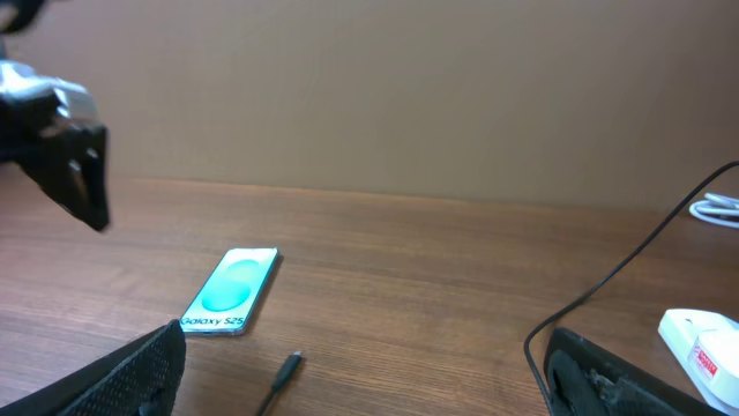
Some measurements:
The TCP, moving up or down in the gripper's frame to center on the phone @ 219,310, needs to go 17.9 cm down.
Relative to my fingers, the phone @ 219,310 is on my left.
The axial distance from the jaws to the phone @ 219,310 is 22.5 cm.
